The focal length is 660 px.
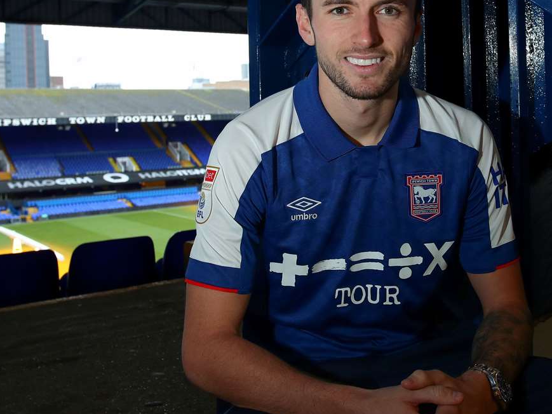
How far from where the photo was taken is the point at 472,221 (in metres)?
1.91

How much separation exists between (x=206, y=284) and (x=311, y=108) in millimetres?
571

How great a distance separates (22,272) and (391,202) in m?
3.92

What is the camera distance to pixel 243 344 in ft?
5.68

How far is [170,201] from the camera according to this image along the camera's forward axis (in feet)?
85.1

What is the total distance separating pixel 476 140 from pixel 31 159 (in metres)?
27.9

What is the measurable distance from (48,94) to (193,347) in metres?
32.6

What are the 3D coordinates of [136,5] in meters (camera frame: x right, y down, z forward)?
(-3.22, -4.73, 15.76)

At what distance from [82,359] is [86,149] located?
27.1 m

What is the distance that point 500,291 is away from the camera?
1.89m

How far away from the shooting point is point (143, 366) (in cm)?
342

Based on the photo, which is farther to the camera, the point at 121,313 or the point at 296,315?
the point at 121,313

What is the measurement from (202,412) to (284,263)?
3.96ft

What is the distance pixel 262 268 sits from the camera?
76.1 inches

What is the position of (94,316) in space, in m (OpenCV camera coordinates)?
(-1.14, 0.69, 4.44)

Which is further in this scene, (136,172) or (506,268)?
(136,172)

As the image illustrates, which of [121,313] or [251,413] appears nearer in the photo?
[251,413]

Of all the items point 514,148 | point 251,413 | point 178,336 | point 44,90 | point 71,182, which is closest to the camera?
point 251,413

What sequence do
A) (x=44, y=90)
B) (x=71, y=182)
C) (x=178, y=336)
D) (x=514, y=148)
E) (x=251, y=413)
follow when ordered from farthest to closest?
(x=44, y=90) > (x=71, y=182) > (x=178, y=336) > (x=514, y=148) > (x=251, y=413)

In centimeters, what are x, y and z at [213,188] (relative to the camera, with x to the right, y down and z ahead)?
(-17, -5, 187)

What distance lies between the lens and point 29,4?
53.5 ft

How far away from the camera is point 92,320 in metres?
4.35

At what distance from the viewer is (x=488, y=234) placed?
189 cm
